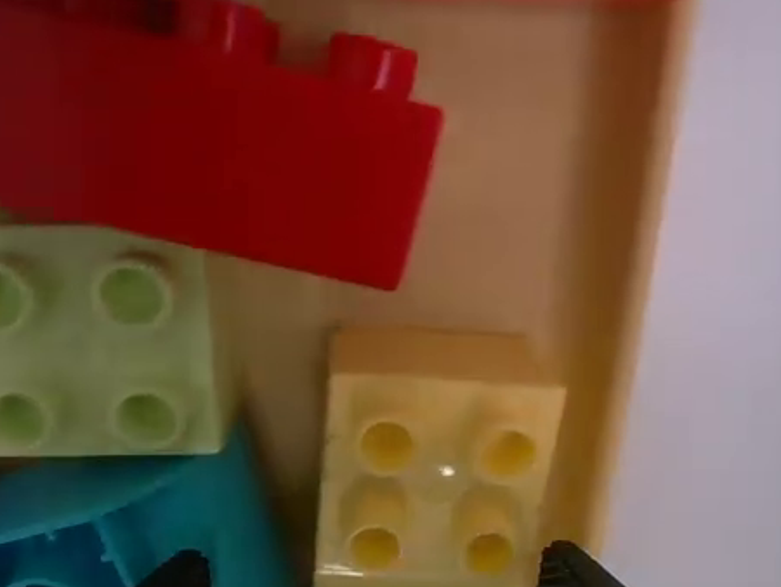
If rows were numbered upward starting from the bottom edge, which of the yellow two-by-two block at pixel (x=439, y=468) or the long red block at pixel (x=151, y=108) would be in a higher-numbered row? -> the long red block
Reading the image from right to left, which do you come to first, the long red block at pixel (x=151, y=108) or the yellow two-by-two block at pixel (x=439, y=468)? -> the yellow two-by-two block
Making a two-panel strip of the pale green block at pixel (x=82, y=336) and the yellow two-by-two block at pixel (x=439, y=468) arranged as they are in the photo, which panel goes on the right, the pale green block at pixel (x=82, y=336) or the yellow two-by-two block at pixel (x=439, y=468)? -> the yellow two-by-two block
